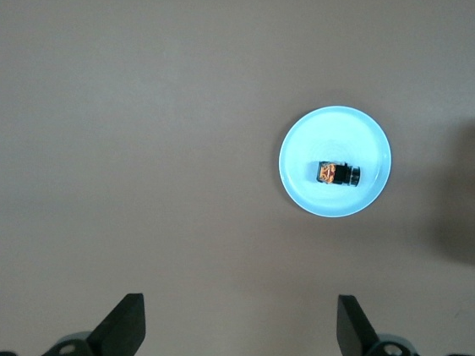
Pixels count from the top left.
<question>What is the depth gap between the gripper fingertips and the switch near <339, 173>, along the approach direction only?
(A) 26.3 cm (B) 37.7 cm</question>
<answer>B</answer>
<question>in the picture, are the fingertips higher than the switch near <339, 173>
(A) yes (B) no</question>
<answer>B</answer>
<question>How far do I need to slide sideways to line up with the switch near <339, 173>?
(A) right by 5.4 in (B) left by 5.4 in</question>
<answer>A</answer>
